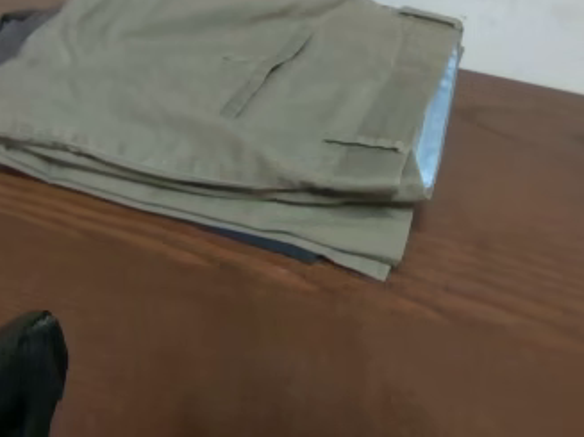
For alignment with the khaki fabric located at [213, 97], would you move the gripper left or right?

left

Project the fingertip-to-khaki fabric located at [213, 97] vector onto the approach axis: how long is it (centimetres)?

around 26.6 centimetres

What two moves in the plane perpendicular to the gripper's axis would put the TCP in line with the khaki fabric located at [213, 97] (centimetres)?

left: 7.7 centimetres, down: 6.7 centimetres

